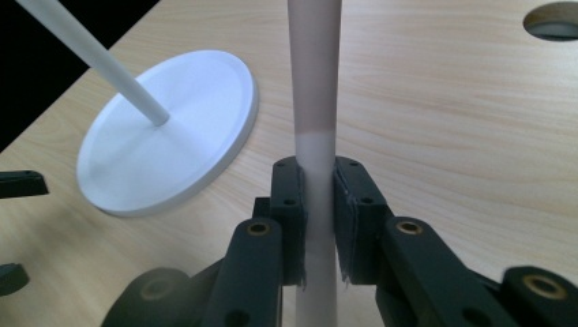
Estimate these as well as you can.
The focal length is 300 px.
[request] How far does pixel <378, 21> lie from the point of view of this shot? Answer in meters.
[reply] Roughly 0.302 meters from the viewpoint.
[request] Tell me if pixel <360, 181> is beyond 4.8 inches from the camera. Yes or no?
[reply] no
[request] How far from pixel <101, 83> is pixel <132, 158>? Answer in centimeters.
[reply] Close to 20.0 centimeters.
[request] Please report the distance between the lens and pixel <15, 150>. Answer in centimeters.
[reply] Roughly 39.6 centimeters.
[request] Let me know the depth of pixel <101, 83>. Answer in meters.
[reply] Roughly 0.418 meters.
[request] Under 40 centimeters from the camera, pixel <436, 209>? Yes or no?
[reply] yes
